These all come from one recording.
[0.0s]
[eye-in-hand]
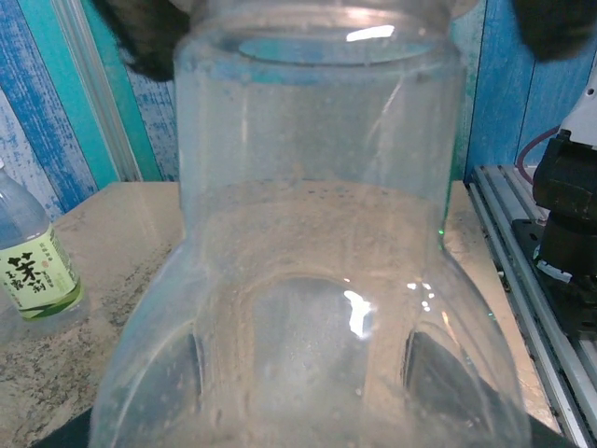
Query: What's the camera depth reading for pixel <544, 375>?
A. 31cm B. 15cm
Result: A
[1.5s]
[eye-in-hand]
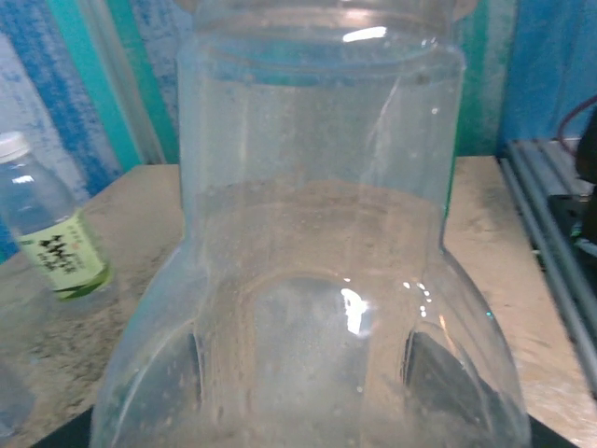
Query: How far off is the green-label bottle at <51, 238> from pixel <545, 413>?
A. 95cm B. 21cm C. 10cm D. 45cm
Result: D
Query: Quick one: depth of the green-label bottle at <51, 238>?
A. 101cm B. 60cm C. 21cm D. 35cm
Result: D
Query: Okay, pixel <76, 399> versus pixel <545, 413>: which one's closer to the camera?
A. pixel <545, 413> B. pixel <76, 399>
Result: A
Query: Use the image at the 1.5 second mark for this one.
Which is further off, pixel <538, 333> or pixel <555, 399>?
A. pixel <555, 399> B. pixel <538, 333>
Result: B
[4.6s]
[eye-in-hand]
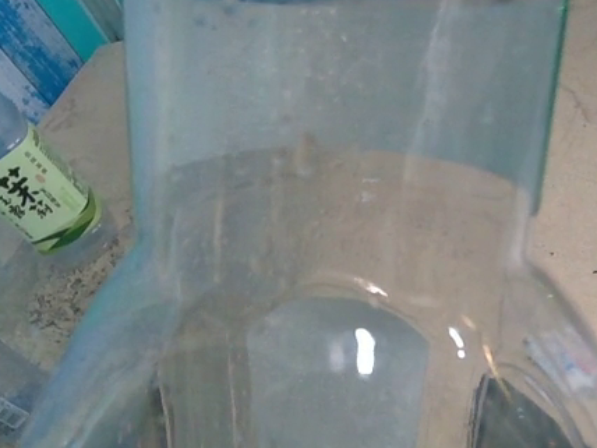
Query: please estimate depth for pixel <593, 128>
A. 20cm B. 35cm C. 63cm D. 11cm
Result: B
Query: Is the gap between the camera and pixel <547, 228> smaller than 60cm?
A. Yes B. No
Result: A
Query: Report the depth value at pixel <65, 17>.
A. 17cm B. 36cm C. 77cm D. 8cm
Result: C
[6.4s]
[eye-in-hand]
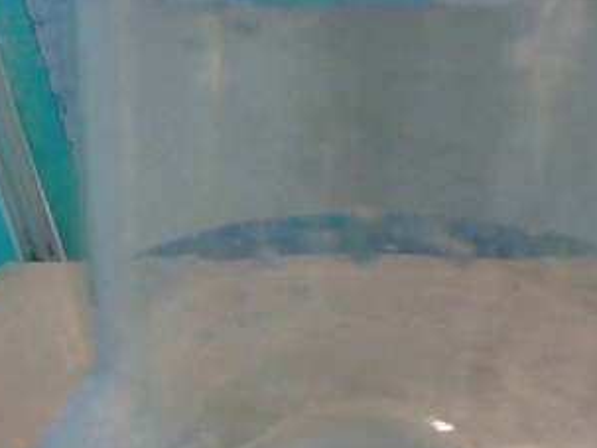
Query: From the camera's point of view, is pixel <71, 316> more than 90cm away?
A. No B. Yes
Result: A
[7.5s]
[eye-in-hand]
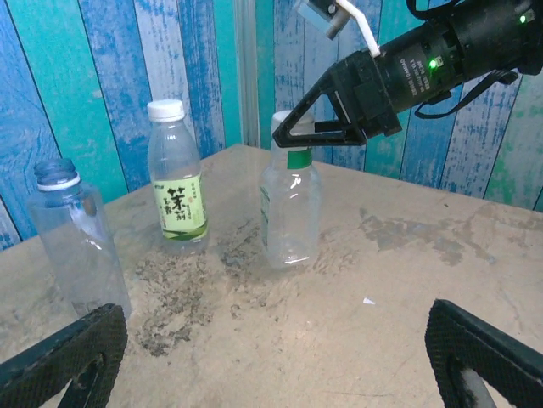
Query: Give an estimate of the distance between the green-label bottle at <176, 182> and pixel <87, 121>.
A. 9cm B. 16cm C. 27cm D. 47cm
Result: C
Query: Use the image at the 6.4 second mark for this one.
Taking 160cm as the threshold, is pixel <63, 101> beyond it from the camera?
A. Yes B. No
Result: B
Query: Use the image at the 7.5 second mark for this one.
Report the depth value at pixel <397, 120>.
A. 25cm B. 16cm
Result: A
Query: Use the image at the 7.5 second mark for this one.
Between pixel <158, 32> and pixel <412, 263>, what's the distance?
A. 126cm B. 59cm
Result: B
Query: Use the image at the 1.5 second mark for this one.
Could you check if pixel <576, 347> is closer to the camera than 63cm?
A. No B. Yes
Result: B
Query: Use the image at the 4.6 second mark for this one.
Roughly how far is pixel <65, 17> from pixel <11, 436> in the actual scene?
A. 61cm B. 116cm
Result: A
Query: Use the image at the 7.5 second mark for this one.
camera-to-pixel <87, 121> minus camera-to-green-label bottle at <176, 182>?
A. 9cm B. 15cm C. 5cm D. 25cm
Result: B
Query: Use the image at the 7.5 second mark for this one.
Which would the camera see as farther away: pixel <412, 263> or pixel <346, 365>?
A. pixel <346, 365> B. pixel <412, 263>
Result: B
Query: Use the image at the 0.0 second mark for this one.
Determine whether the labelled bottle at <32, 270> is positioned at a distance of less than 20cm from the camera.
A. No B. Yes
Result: A
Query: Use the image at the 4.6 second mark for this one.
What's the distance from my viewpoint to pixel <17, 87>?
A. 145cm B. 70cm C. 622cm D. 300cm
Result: B
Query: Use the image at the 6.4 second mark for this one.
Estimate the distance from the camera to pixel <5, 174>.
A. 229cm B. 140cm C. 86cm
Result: C
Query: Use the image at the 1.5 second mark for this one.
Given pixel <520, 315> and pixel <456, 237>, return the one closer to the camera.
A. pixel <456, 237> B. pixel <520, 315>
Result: B
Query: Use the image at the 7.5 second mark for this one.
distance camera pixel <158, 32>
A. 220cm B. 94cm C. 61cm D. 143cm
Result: C
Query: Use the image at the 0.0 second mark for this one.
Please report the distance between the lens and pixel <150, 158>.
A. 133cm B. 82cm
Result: B
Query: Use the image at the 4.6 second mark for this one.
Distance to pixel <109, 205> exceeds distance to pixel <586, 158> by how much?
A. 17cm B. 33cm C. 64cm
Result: A
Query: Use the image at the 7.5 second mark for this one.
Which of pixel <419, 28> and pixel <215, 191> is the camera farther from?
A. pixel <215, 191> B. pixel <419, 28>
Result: A
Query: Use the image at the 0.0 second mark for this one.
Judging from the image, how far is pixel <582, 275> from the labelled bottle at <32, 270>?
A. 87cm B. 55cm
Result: B
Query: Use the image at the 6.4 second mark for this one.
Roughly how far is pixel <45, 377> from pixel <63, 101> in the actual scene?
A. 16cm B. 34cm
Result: B
